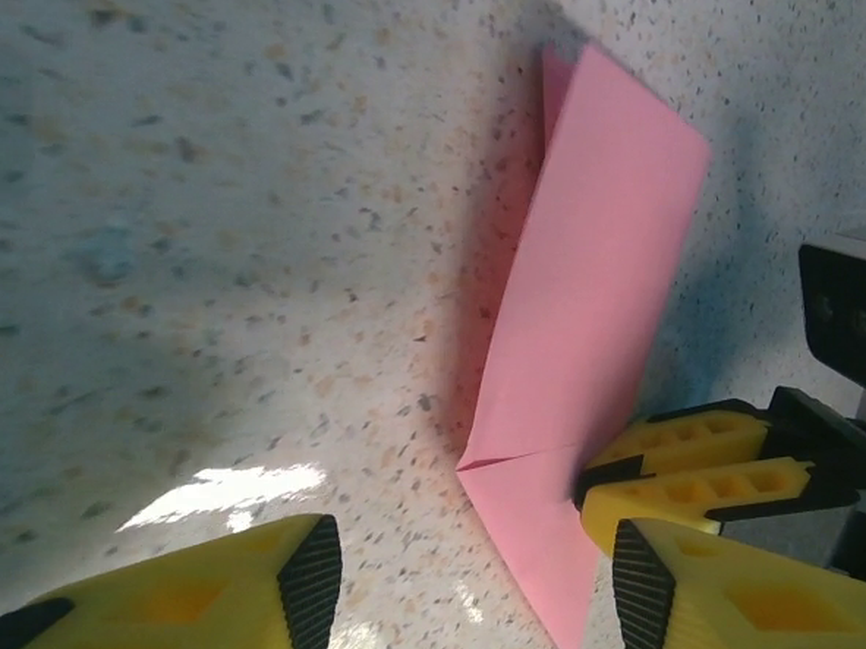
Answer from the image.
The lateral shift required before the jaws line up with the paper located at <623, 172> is 1.6 in right.
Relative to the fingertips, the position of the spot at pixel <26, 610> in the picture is lower.
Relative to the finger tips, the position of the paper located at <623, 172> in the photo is higher.
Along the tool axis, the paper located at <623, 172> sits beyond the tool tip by 4.0 in.
